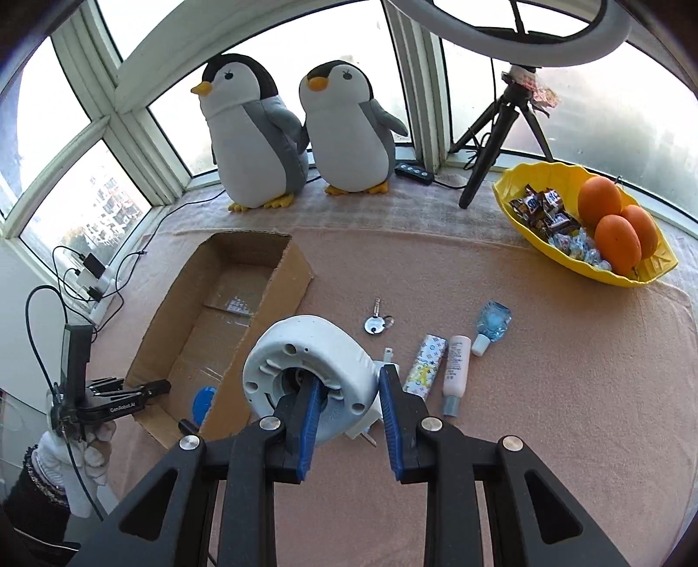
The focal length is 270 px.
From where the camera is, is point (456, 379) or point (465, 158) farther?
point (465, 158)

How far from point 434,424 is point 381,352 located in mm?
184

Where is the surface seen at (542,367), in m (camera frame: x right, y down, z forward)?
(0.184, 0.062, 0.205)

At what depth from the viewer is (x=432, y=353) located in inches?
9.27

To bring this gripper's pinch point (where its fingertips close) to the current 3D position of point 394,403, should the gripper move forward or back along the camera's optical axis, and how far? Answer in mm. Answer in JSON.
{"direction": "back", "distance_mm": 37}

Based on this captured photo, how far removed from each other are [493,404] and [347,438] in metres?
0.14

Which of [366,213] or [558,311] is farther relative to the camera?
[366,213]

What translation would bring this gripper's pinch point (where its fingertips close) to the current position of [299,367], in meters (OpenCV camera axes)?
(-0.022, -0.010, -0.022)

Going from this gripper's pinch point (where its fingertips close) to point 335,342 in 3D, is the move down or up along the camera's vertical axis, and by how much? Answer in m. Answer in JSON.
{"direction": "up", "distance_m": 0.020}

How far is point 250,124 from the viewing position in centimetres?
33.3

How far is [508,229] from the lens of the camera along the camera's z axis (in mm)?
302

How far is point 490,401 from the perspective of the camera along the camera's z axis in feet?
0.68

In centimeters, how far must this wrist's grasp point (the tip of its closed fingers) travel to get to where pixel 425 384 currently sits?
11.9

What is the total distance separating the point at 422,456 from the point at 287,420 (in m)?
0.04

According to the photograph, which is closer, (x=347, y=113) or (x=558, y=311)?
(x=558, y=311)

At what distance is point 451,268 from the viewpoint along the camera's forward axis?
0.29 meters

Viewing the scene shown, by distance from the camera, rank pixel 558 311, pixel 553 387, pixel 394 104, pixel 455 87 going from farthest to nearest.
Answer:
1. pixel 394 104
2. pixel 455 87
3. pixel 558 311
4. pixel 553 387

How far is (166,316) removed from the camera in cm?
30.4

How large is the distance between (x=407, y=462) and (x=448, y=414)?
0.15 m

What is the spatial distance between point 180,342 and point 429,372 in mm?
324

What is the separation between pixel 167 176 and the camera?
1.913 ft

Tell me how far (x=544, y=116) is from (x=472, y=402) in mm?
443

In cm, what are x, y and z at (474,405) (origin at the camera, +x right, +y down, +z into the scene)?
(11.0, 9.1, 20.9)

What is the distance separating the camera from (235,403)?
226 mm

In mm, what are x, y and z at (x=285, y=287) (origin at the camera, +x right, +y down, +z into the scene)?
(-67, -16, 276)

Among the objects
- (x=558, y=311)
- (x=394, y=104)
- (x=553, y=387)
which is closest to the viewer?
(x=553, y=387)

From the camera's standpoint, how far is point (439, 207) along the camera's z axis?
1.145 feet
